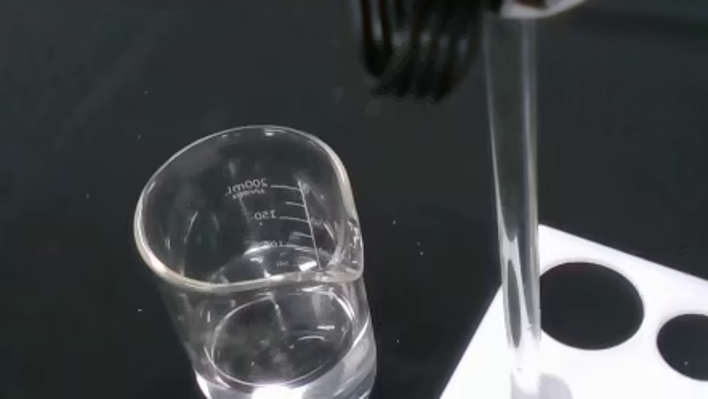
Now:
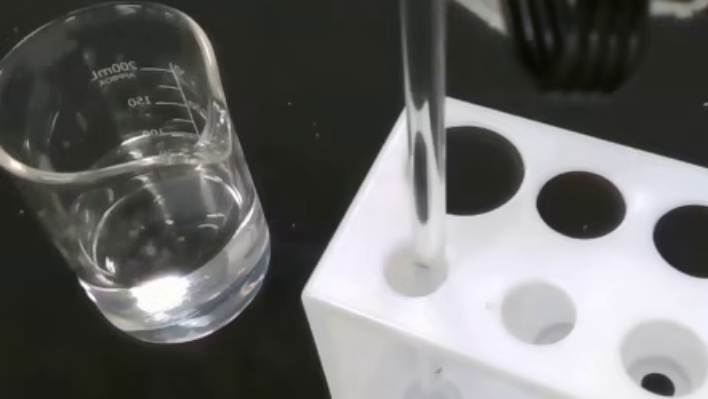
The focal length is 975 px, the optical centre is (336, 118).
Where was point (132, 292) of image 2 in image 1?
[251, 396]
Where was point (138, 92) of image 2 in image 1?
[265, 205]
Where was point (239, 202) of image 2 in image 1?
[351, 316]
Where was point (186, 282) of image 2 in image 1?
[303, 391]
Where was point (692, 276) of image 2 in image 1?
out of view
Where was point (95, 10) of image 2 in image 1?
[244, 131]
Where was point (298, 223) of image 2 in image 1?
[403, 339]
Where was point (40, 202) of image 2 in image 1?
[177, 306]
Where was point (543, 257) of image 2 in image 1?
[665, 396]
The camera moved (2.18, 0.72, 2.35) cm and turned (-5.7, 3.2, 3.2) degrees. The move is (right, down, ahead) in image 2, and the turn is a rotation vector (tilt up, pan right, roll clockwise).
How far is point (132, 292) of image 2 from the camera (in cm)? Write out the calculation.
Match in image 1: (251, 396)
Lens distortion: small
Without the rotation = (251, 396) rotated by (5.7, -3.2, -3.2) degrees = (211, 301)
Parallax in x = 211 − 132 = 79 px
Pixels from centre = 211 − 336 = -125 px
Depth = (focal length × move right − pixels from centre × move ahead) / parallax = (975 × 2.18 − (-125) × 2.35) / 79 = (2125.5 − (-293.75)) / 79 = 2419.25 / 79 = 30.6 cm
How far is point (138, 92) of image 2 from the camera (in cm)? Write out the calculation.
Match in image 1: (265, 205)
Lens distortion: small
Without the rotation = (265, 205) rotated by (5.7, -3.2, -3.2) degrees = (213, 113)
Parallax in x = 213 − 138 = 75 px
Pixels from centre = 213 − 336 = -123 px
Depth = (focal length × move right − pixels from centre × move ahead) / parallax = (975 × 2.18 − (-123) × 2.35) / 75 = (2125.5 − (-289.05)) / 75 = 2414.55 / 75 = 32.2 cm
